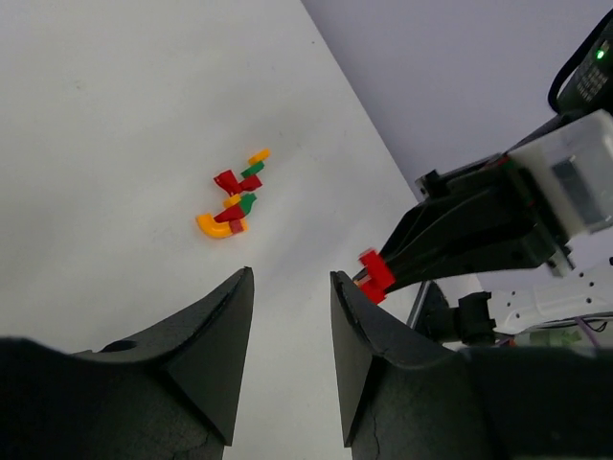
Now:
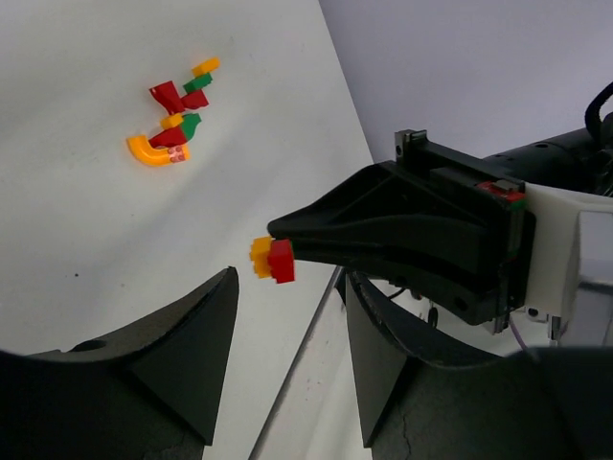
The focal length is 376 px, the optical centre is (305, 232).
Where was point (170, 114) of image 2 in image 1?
[231, 195]
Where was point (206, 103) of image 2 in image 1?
[260, 185]
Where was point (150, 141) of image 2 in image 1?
[215, 218]
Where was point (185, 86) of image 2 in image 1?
[242, 174]
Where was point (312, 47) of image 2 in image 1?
[354, 132]
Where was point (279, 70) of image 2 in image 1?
[324, 154]
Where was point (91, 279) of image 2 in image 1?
hidden
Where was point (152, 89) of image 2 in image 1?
[216, 178]
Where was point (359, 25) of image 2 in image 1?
[396, 108]
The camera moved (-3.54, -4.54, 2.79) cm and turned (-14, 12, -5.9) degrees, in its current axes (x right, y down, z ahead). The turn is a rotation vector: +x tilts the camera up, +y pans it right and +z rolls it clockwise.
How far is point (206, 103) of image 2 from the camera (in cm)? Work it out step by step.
In image 1: (260, 185)
Lens distortion: small
Without the rotation = (260, 185) rotated by (14, -12, 5.9) degrees = (181, 72)
Parallax in y = 72 - 103 = -31 px
Pixels from centre = 72 - 232 = -160 px
Depth = (focal length × move down - pixels from centre × move ahead) / parallax = (376 × (-4.54) - (-160) × 2.79) / (-31) = (-1707.04 - (-446.4)) / (-31) = -1260.64 / (-31) = 40.7 cm
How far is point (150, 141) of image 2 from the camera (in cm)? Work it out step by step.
In image 1: (215, 218)
Lens distortion: small
Without the rotation = (215, 218) rotated by (14, -12, 5.9) degrees = (127, 103)
Parallax in y = 103 - 141 = -38 px
Pixels from centre = 103 - 232 = -129 px
Depth = (focal length × move down - pixels from centre × move ahead) / parallax = (376 × (-4.54) - (-129) × 2.79) / (-38) = (-1707.04 - (-359.91)) / (-38) = -1347.13 / (-38) = 35.5 cm
